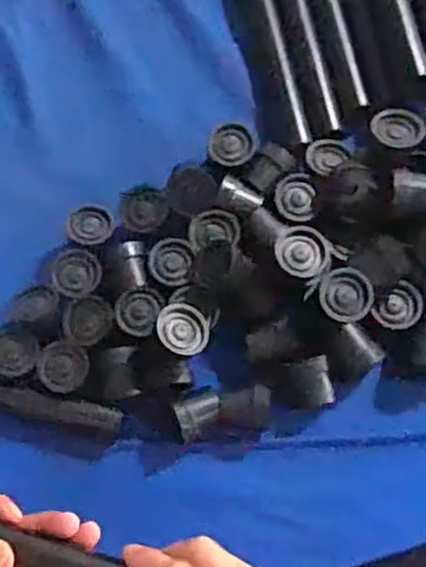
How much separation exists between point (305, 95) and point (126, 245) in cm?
18.7

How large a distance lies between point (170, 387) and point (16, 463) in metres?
0.12

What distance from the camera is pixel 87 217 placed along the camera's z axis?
0.51 meters

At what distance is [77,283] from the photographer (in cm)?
49.4

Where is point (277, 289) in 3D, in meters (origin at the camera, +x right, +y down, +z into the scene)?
(0.043, 0.005, 0.502)

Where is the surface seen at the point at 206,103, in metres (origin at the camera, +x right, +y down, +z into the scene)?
(-0.007, -0.135, 0.572)

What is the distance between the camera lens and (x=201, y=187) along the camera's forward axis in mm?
522

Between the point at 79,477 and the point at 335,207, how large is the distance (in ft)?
0.84

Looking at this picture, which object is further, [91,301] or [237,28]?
[237,28]

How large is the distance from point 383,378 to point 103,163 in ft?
0.85

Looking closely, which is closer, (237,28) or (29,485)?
(29,485)

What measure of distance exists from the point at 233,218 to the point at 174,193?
0.05 meters

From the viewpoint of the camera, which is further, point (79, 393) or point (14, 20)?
point (14, 20)

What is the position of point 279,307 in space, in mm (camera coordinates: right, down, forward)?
(44, 18, 501)

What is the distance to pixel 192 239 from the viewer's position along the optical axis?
1.681ft

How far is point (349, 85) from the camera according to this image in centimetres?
57.8

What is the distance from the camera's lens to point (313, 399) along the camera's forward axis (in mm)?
495

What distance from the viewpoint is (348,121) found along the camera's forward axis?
56.9 cm

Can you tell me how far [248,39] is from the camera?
0.60 m

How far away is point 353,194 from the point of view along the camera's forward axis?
1.706ft

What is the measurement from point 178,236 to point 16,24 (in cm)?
22.5
